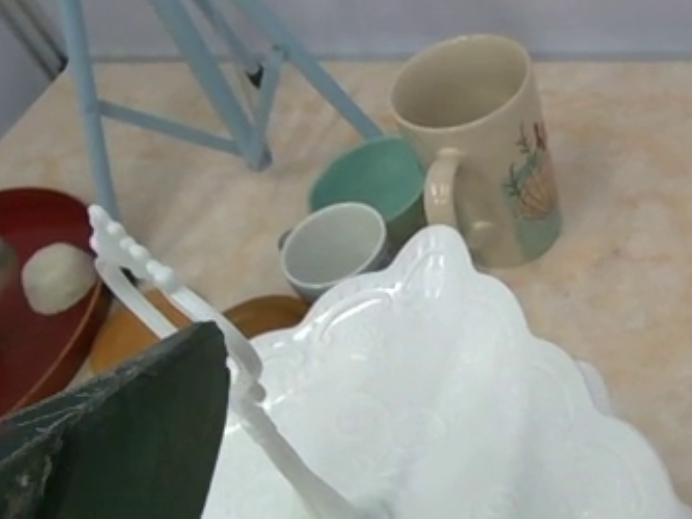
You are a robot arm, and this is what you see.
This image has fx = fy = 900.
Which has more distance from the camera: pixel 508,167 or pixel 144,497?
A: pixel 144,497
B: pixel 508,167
B
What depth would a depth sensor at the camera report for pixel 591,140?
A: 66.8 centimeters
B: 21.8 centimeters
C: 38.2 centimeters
A
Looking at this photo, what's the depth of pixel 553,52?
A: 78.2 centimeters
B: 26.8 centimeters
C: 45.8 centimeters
A
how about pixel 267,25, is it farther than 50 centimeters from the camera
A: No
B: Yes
B
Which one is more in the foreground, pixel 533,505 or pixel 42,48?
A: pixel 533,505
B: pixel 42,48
A
